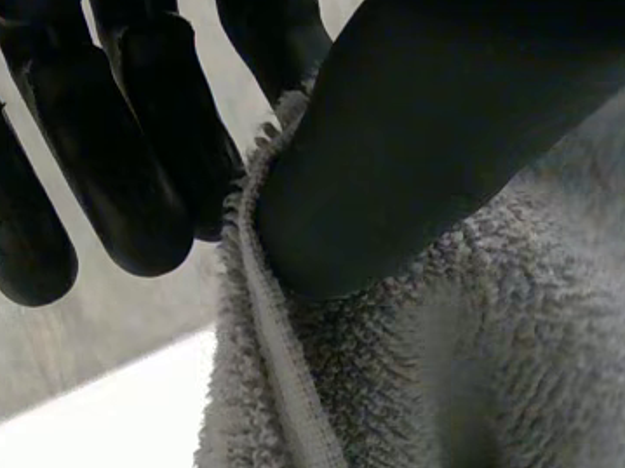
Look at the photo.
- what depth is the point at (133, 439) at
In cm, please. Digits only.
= 59.6
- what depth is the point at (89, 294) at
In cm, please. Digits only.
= 73.1
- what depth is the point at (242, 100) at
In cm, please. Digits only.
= 84.9
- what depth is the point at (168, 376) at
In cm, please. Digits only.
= 71.1
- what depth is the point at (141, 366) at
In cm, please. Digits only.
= 74.6
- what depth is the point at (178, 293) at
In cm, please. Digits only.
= 79.8
